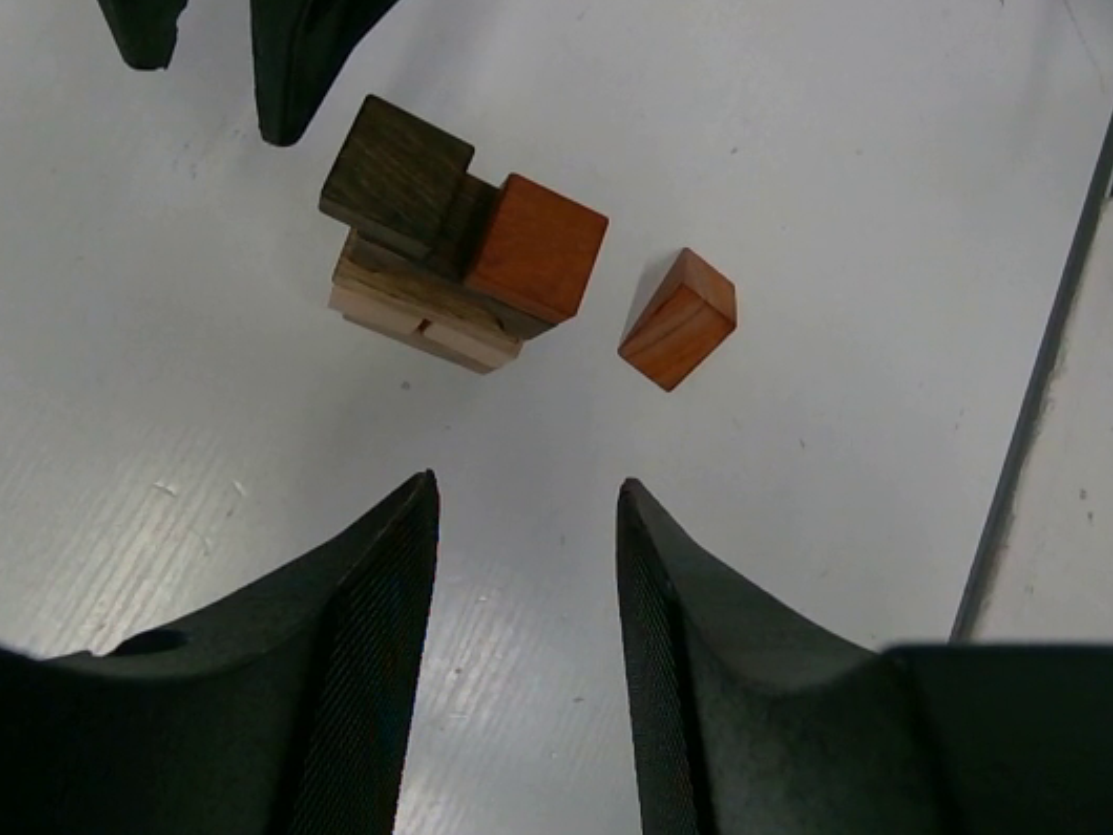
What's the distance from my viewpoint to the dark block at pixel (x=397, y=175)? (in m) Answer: 0.203 m
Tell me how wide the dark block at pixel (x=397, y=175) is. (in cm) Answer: 2.9 cm
